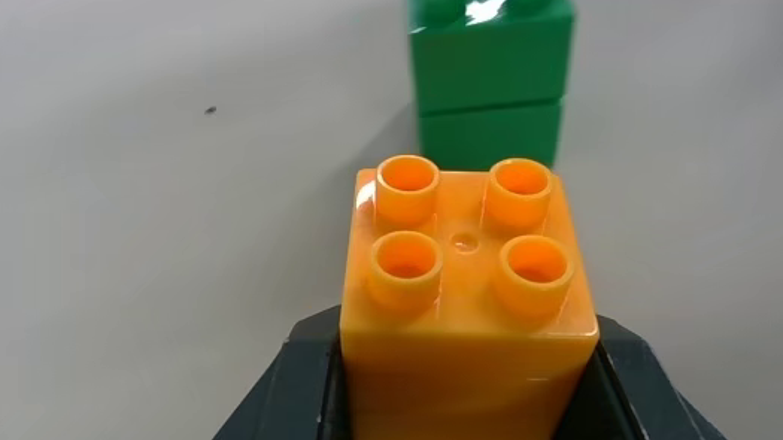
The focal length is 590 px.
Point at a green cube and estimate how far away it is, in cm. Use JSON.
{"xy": [491, 41], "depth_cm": 11.5}
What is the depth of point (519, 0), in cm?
11.3
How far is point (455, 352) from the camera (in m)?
0.07
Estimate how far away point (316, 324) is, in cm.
8.3
